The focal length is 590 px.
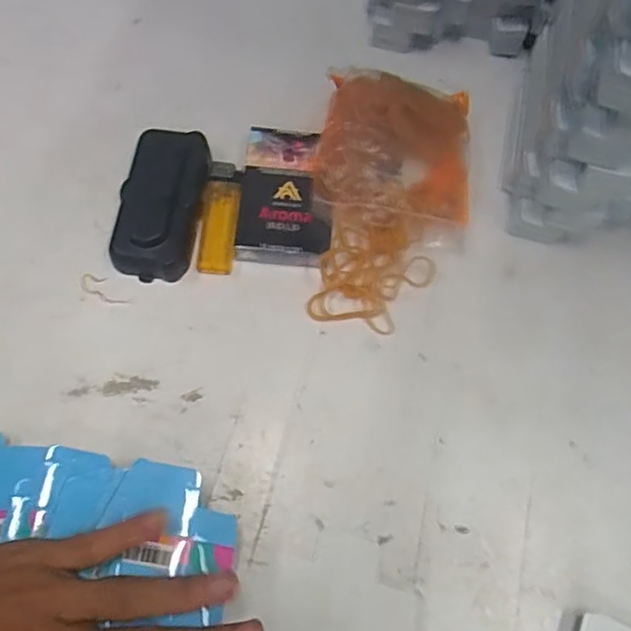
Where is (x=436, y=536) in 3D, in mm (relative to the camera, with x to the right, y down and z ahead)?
(68, 123, 329)

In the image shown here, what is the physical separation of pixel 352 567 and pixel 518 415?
0.135m

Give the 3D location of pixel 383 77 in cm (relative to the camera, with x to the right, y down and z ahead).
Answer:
(4.8, -16.7, 41.3)

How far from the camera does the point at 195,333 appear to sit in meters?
0.366

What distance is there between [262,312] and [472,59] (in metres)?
0.272

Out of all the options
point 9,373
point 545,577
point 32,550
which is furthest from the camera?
point 9,373

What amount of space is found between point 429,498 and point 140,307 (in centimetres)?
20.9

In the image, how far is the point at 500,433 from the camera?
0.356 metres

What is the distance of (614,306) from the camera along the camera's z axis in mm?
392

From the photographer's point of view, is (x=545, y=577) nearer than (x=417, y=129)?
Yes

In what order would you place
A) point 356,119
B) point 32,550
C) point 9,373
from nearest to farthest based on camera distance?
point 32,550, point 9,373, point 356,119

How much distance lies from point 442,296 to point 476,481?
117 mm

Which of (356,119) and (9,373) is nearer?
(9,373)

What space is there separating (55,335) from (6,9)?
29.6 cm

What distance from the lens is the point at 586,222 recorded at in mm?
377

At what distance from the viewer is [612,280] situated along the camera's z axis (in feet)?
1.308

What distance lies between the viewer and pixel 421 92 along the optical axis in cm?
41.2

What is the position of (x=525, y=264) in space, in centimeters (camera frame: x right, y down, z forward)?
(14.3, -3.5, 40.0)

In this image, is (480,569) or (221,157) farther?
(221,157)

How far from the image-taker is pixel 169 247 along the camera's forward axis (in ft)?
1.209

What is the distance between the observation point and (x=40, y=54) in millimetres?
451

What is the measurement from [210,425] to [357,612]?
129 mm

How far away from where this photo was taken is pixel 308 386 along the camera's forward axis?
35.8cm
